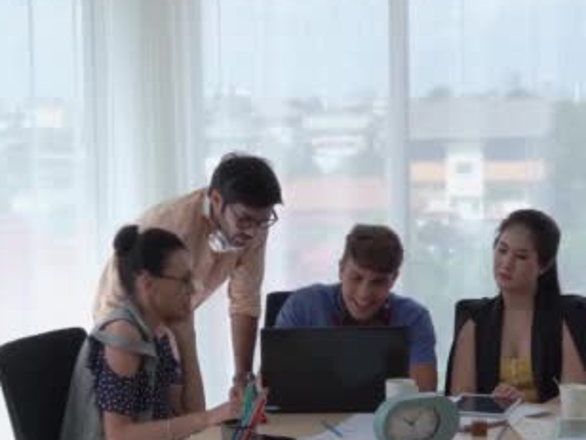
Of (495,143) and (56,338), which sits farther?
(495,143)

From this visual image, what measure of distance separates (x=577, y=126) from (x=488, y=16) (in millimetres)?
496

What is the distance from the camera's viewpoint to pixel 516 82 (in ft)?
12.9

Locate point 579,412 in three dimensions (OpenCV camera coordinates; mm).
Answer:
(648, 437, 2544)

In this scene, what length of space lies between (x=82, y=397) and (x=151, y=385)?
0.17 metres

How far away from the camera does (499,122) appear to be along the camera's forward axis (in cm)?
395

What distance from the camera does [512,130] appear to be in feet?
12.9

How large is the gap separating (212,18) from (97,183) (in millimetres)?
792

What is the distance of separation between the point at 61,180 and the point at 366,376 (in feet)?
6.06

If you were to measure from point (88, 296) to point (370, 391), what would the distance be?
1881 millimetres

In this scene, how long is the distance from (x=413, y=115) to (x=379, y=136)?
0.50ft

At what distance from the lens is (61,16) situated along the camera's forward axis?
4.10 m

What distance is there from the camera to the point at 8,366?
8.11 feet

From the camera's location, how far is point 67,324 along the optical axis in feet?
13.7

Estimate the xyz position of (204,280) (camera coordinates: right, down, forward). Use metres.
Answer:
(-0.26, 0.18, 3.20)

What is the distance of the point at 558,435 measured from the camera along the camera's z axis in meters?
2.43

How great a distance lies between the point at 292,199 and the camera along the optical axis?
4269 mm

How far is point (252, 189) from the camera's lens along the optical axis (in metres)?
2.83

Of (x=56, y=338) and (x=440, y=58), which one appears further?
(x=440, y=58)

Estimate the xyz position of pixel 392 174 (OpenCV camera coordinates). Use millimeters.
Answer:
(368, -169, 4119)
